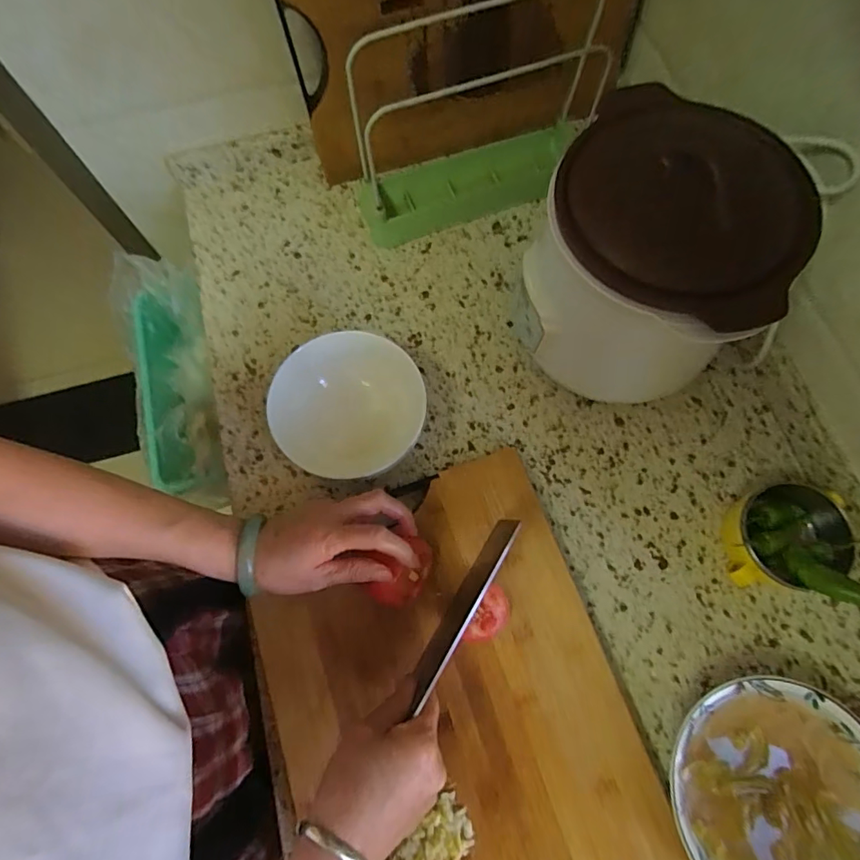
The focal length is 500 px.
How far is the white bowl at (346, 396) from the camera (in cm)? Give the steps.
Edge pixels: (266, 402), (427, 402)
Real size ≈ 16.8 cm
Apparent size = 427 − 266 = 161 px
Distance from the camera = focal length × real size / apparent size = 500 × 16.8 / 161 = 52.2 cm
